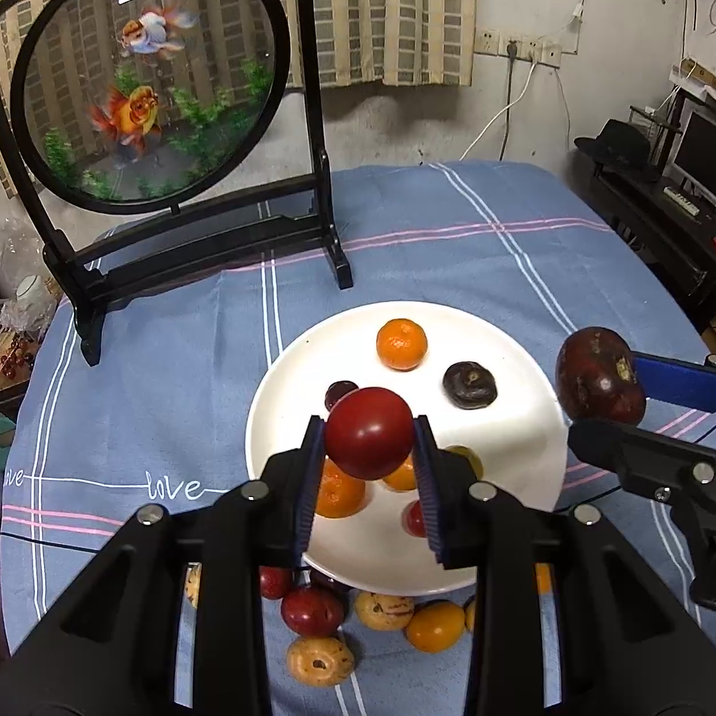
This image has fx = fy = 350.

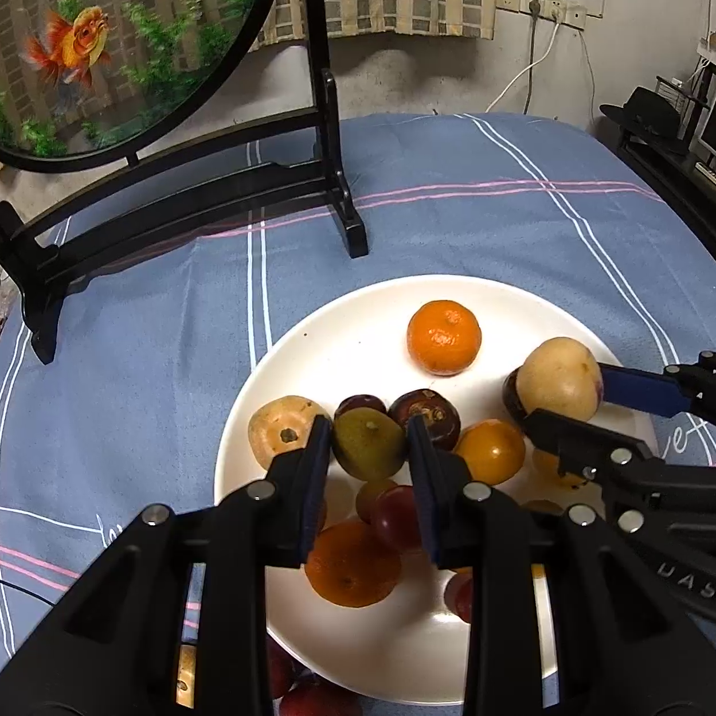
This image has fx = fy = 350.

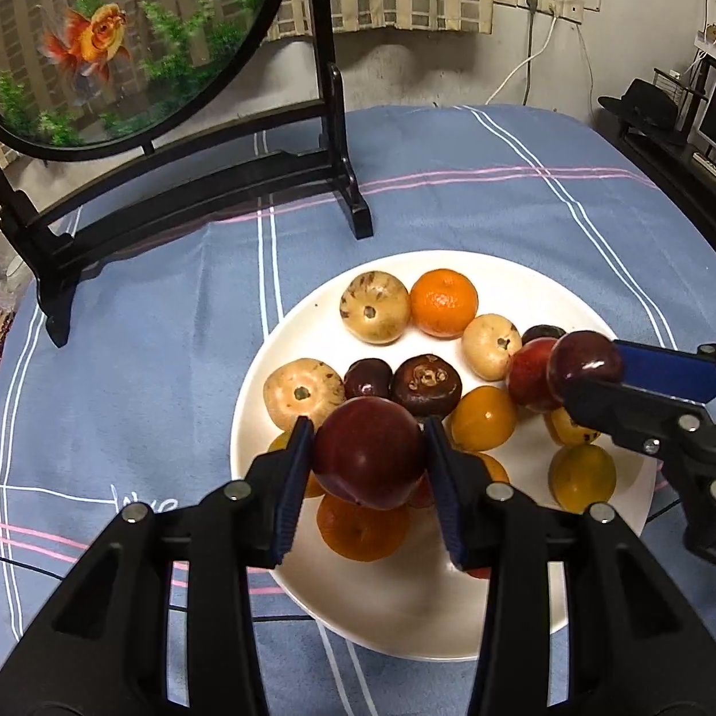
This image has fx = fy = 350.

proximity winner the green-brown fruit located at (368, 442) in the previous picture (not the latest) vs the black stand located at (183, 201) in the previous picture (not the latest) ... The green-brown fruit
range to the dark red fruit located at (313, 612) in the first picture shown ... 0.173 metres
